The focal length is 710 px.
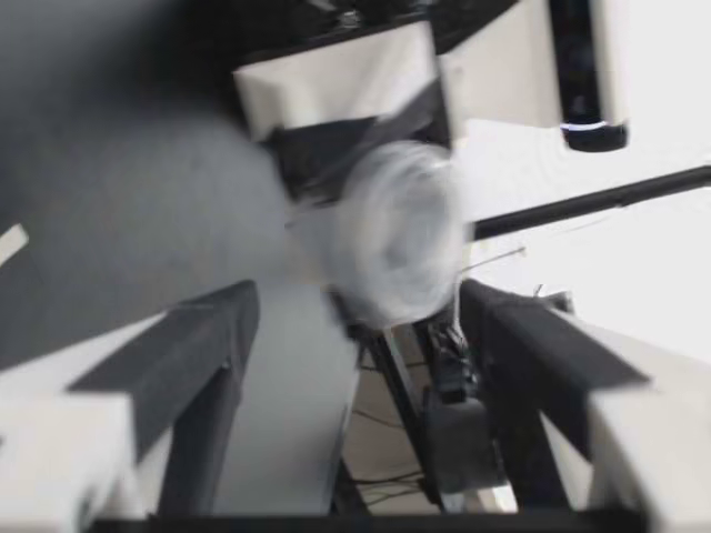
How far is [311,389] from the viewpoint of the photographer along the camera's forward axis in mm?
546

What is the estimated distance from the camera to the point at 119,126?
1.262 ft

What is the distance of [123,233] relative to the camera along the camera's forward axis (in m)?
0.369

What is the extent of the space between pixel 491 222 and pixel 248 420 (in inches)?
19.23

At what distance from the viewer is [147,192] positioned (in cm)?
39.7

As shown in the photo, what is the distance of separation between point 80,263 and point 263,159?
239 millimetres

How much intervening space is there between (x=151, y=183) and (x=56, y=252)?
0.093 metres

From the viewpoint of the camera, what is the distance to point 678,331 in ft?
3.861

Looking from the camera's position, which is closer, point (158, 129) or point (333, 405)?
point (158, 129)

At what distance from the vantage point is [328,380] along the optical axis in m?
0.578

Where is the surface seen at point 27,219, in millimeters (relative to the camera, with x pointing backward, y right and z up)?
(-307, -152, 19)

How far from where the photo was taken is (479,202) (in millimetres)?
885

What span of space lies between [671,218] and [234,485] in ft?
2.915

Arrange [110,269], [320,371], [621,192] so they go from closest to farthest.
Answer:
[110,269] → [320,371] → [621,192]

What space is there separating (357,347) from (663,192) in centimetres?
42.1

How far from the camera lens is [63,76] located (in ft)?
1.149

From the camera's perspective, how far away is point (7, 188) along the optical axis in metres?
0.300

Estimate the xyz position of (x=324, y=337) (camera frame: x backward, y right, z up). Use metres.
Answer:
(-0.592, -0.044, -0.062)

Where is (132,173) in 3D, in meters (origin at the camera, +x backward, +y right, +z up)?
(-0.388, -0.134, 0.049)

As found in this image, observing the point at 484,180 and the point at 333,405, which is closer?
the point at 333,405

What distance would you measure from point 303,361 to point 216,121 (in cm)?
19.0

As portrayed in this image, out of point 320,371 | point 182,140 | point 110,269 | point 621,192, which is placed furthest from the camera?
point 621,192

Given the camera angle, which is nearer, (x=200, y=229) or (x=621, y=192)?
(x=200, y=229)
